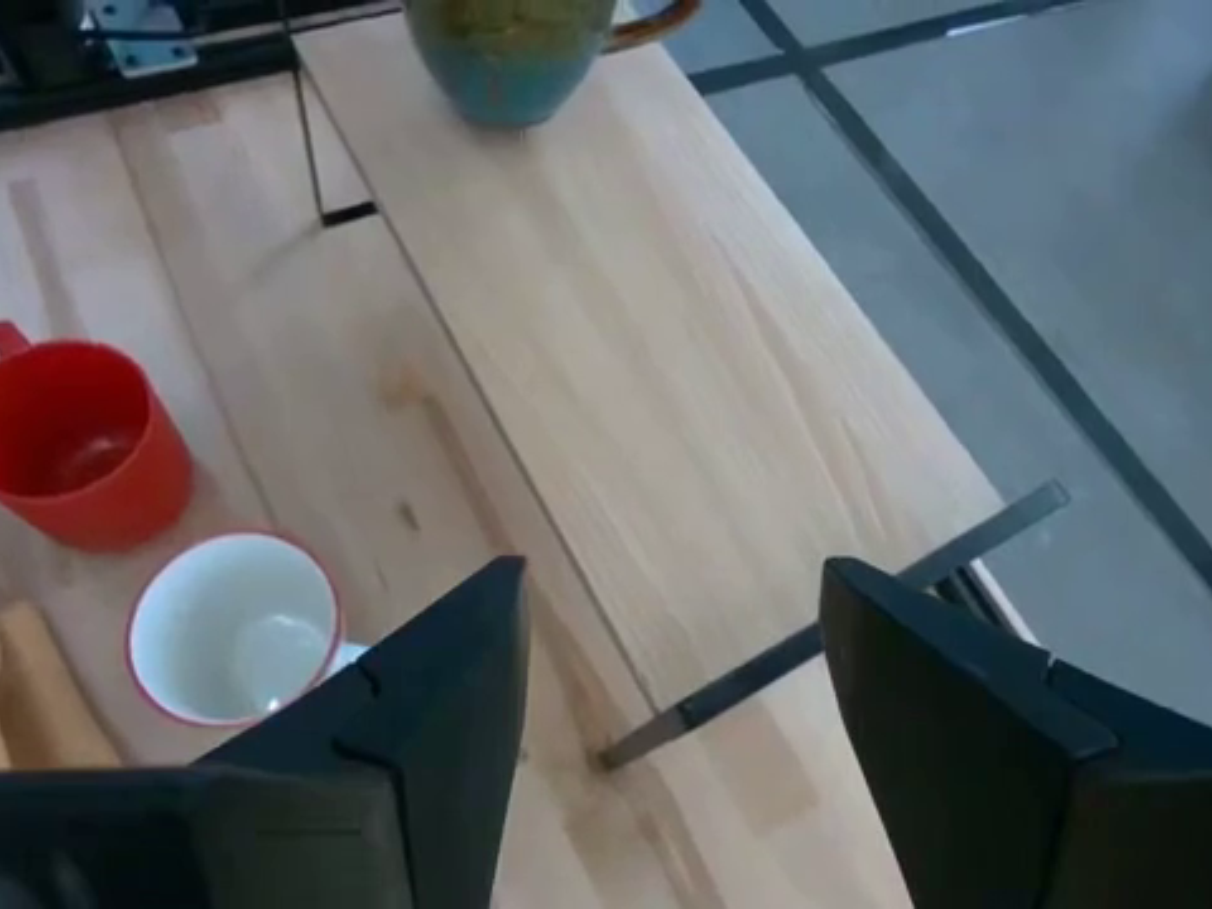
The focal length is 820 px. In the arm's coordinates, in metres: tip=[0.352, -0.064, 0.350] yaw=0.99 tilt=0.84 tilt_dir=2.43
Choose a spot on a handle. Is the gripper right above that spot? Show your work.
Handle: at (8, 342)
Spot straight below the gripper: (541, 800)
Gap right in the image: about -0.276 m
Gap up in the image: about 0.194 m
Image right, in the arm's axes = (cos(yaw), sin(yaw)) = (cos(0.99), sin(0.99)) = (0.549, 0.836)
Image up, in the arm's axes = (-sin(yaw), cos(yaw)) = (-0.836, 0.549)
Move = gap right * image right + gap up * image up = -0.276 * (0.549, 0.836) + 0.194 * (-0.836, 0.549) = (-0.314, -0.124) m
Target = tip + move = (0.352, -0.064) + (-0.314, -0.124) = (0.038, -0.188) m
Length of the move = sqrt((-0.314)^2 + (-0.124)^2) = 0.338 m
Lined up (within 0.02 m)? 0.338 >= 0.02, so no
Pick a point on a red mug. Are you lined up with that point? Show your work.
Red mug: at (64, 443)
Spot straight below the gripper: (541, 800)
Gap right in the image: about -0.266 m
Gap up in the image: about 0.168 m
Image right, in the arm's axes = (cos(yaw), sin(yaw)) = (cos(0.99), sin(0.99)) = (0.549, 0.836)
Image up, in the arm's axes = (-sin(yaw), cos(yaw)) = (-0.836, 0.549)
Move = gap right * image right + gap up * image up = -0.266 * (0.549, 0.836) + 0.168 * (-0.836, 0.549) = (-0.286, -0.130) m
Target = tip + move = (0.352, -0.064) + (-0.286, -0.130) = (0.066, -0.194) m
Length of the move = sqrt((-0.286)^2 + (-0.130)^2) = 0.314 m
Lined up (within 0.02 m)? 0.314 >= 0.02, so no
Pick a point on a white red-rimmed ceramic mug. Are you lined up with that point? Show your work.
White red-rimmed ceramic mug: at (233, 635)
Spot straight below the gripper: (541, 800)
Gap right in the image: about -0.164 m
Gap up in the image: about 0.074 m
Image right, in the arm's axes = (cos(yaw), sin(yaw)) = (cos(0.99), sin(0.99)) = (0.549, 0.836)
Image up, in the arm's axes = (-sin(yaw), cos(yaw)) = (-0.836, 0.549)
Move = gap right * image right + gap up * image up = -0.164 * (0.549, 0.836) + 0.074 * (-0.836, 0.549) = (-0.152, -0.096) m
Target = tip + move = (0.352, -0.064) + (-0.152, -0.096) = (0.200, -0.160) m
Length of the move = sqrt((-0.152)^2 + (-0.096)^2) = 0.180 m
Lined up (within 0.02 m)? 0.180 >= 0.02, so no
